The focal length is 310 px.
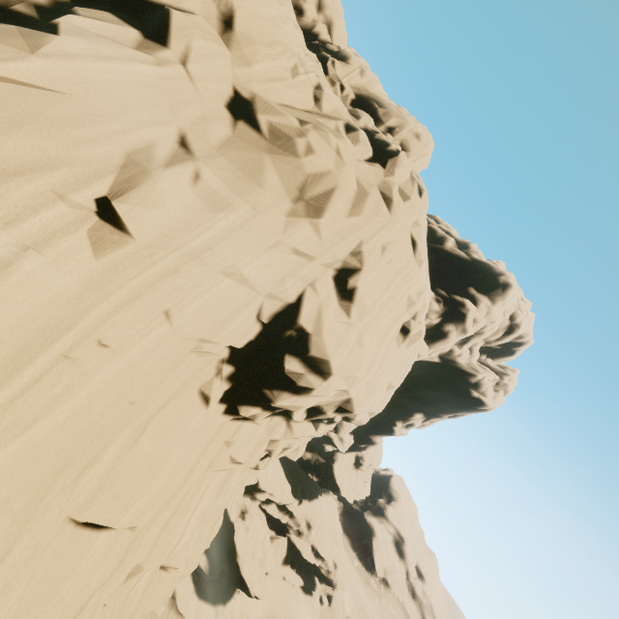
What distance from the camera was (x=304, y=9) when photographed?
80.1ft

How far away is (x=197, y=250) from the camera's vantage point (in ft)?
21.4

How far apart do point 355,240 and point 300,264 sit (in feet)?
7.14

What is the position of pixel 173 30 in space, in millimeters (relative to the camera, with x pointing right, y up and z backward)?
(-3470, 7124, -7902)

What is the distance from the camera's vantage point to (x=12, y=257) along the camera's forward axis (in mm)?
4059

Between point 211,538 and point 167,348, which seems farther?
point 211,538

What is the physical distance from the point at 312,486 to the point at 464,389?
30.7m

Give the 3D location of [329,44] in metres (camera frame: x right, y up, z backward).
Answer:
(1.49, 20.01, -23.33)

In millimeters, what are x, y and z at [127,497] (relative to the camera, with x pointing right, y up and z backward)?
(-4545, -4689, -7715)

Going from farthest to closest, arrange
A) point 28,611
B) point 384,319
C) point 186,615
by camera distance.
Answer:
point 186,615, point 384,319, point 28,611

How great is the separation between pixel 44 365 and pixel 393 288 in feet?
37.7

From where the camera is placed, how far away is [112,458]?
24.2 ft

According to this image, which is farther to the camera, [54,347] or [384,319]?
[384,319]

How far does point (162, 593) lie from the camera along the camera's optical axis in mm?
11055

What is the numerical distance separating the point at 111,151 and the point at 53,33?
273 cm

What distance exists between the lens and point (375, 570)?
3095 inches

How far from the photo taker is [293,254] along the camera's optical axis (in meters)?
9.05

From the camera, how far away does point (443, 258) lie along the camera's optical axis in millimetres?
30766

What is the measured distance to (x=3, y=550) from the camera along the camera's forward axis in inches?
183

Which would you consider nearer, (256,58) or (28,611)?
(28,611)

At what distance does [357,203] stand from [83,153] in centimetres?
722

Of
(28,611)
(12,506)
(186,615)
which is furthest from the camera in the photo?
(186,615)

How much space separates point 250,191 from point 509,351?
145 feet
